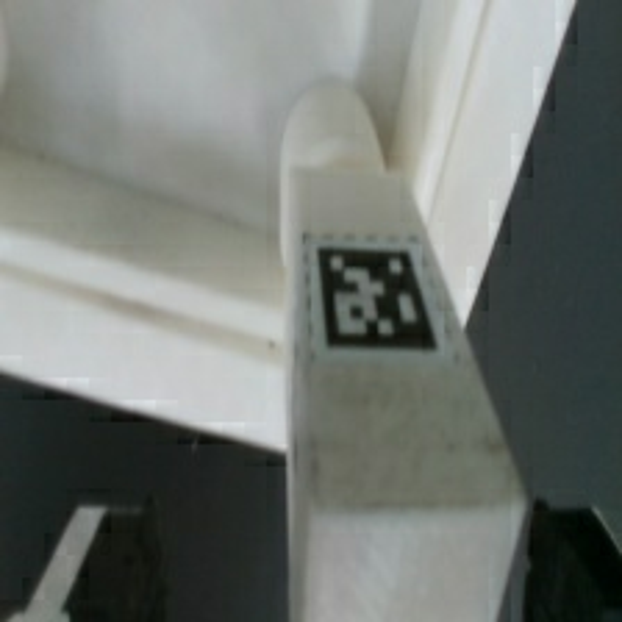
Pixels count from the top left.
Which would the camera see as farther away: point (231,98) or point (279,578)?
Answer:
point (279,578)
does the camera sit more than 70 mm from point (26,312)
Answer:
yes
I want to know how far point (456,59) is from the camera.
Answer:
116 mm
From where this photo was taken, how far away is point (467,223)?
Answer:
133 mm
